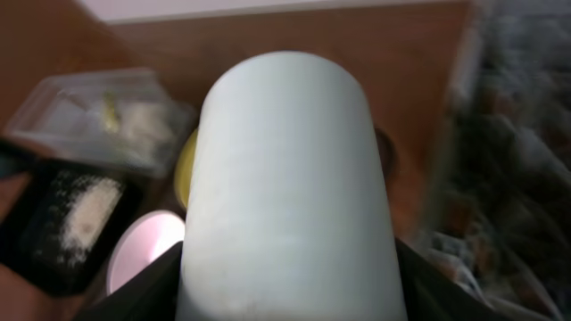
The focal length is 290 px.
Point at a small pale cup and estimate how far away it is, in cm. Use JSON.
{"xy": [290, 169], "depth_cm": 7.6}
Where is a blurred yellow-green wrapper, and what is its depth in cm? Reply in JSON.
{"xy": [111, 112], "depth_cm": 52.3}
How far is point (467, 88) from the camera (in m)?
0.240
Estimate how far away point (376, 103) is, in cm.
37.4
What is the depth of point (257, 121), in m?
0.084
